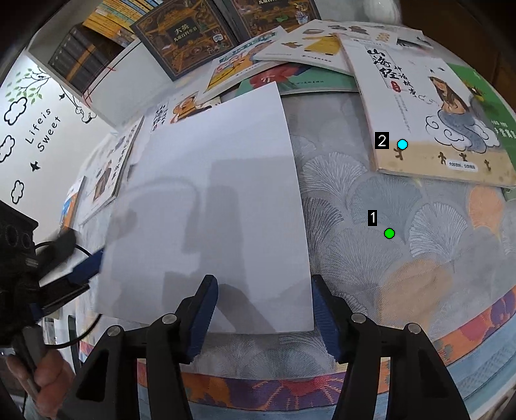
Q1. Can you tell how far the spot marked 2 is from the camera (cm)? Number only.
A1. 11.6

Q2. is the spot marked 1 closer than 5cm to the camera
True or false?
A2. false

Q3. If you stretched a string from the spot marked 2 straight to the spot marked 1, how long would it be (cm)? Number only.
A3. 7.4

